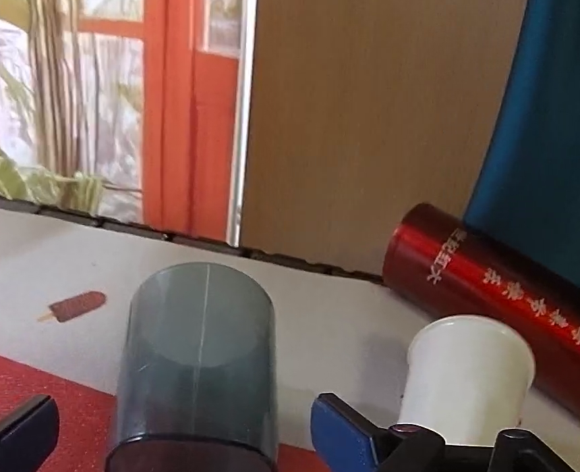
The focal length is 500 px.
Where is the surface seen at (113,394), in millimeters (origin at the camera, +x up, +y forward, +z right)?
(-78, 226, -85)

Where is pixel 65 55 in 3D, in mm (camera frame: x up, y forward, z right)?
(211, 503, -244)

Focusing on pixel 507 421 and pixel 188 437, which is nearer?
pixel 188 437

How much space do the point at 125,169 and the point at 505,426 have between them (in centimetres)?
50.0

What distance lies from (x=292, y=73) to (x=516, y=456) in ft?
1.498

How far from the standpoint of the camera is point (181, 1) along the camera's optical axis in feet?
1.586

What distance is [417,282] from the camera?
30.4cm

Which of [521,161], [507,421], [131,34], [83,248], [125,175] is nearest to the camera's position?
[507,421]

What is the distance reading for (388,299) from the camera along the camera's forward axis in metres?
0.329

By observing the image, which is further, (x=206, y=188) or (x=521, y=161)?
(x=206, y=188)

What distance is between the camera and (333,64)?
0.447 m

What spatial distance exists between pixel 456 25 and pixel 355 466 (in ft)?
1.063

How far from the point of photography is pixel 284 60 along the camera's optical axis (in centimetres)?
48.8

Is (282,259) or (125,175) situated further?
(125,175)

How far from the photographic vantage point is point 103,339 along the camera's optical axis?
10.16 inches

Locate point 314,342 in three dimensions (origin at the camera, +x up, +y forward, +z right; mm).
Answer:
(-60, 283, 15)

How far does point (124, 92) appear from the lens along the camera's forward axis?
0.523 meters

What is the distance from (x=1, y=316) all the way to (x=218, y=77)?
35.6 cm

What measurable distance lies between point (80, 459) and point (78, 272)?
149mm

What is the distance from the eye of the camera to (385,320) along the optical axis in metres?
0.310

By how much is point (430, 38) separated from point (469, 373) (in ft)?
0.859

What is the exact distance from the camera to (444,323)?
0.718 ft

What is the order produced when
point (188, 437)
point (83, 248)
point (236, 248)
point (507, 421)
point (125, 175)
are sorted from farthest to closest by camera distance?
1. point (125, 175)
2. point (236, 248)
3. point (83, 248)
4. point (507, 421)
5. point (188, 437)
